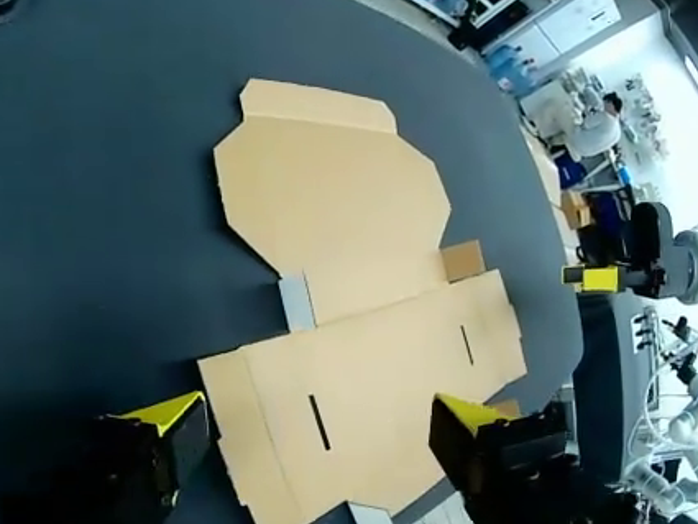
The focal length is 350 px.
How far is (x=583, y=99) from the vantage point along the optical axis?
3231mm

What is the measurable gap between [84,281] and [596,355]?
4.326 feet

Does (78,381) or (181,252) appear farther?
(181,252)

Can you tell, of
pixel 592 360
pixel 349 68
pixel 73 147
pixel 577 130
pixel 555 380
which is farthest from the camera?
pixel 577 130

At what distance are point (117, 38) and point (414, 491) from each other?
48.6 cm

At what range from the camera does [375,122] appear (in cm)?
36.2

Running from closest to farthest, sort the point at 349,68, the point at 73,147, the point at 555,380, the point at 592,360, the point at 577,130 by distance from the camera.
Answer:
the point at 73,147, the point at 349,68, the point at 555,380, the point at 592,360, the point at 577,130

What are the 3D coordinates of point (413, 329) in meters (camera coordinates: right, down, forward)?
(0.059, 0.061, 0.308)

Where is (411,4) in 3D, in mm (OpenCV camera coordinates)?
(671, -2527, 2681)

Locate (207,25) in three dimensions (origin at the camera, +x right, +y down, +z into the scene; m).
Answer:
(-0.137, -0.245, 0.273)

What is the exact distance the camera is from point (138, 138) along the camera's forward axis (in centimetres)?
20.8

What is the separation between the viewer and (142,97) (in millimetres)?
216

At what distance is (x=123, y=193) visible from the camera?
193 millimetres

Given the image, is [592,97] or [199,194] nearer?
[199,194]

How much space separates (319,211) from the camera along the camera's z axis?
0.282 m

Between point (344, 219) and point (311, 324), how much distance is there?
118 millimetres

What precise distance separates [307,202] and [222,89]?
0.129m

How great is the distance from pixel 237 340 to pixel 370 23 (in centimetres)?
50.2

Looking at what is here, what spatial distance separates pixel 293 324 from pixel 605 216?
4.278 m

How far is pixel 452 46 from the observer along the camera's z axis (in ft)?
9.238

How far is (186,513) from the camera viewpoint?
15.7cm

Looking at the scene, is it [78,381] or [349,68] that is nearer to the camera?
[78,381]

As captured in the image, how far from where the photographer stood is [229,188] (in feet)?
0.771
